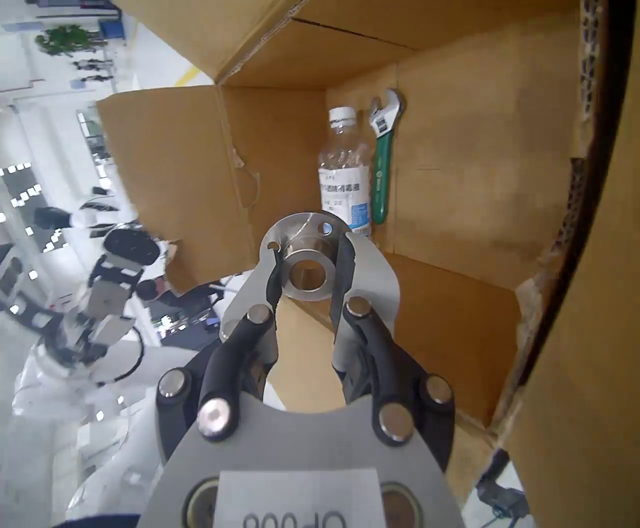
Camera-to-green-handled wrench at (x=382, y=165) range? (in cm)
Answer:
around 28.5 centimeters
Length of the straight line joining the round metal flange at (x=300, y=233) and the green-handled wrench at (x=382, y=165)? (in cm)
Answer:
around 20.3 centimeters
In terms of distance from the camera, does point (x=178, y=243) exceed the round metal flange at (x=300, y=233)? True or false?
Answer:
true
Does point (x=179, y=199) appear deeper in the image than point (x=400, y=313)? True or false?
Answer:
true
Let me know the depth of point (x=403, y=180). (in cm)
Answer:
around 28.0 centimeters
